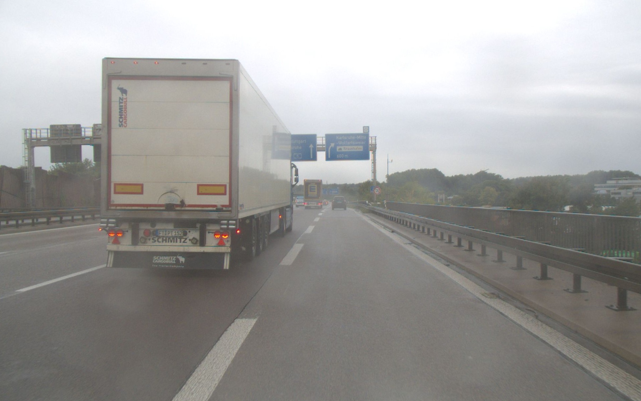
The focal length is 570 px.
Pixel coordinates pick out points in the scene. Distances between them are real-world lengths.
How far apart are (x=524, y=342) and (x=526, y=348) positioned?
269mm

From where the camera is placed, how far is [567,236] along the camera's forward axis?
36.4 feet

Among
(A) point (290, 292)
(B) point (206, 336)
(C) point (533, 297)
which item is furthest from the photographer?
(A) point (290, 292)

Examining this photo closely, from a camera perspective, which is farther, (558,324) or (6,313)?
(6,313)

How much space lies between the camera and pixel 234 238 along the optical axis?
385 inches

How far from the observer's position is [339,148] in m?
77.5

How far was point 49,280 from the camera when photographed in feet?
31.5

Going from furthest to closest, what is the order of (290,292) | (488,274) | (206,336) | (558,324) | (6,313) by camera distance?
(488,274) > (290,292) > (6,313) > (558,324) > (206,336)

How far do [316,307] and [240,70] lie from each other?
490 cm

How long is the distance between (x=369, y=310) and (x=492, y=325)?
171 cm

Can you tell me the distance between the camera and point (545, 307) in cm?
759

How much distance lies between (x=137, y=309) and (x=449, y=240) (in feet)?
39.0

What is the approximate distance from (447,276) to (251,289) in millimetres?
3987

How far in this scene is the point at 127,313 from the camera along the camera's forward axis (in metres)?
7.72

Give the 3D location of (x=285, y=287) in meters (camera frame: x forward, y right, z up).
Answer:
(9.77, -0.59, -1.42)

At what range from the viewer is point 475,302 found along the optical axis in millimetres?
8495

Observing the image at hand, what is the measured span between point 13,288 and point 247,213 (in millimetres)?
4464

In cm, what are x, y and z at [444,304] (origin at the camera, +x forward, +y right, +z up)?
(835, 181, -145)

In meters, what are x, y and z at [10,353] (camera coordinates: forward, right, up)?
(5.74, -3.08, -1.45)

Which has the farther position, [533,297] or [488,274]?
[488,274]

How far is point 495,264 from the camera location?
11.9m

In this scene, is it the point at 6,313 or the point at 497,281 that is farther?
the point at 497,281

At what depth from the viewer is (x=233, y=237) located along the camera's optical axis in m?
9.79
